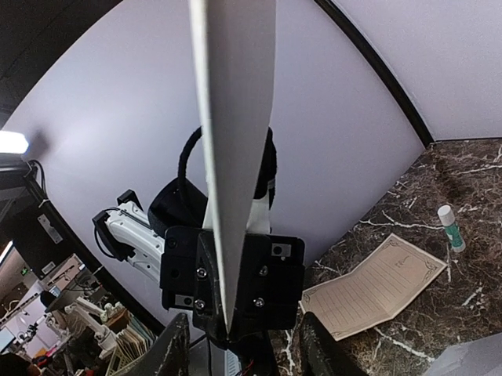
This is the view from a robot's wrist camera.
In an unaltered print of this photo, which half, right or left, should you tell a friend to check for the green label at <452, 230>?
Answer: right
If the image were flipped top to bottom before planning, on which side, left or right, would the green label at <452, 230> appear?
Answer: right
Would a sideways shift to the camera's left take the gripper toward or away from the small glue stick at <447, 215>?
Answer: away from
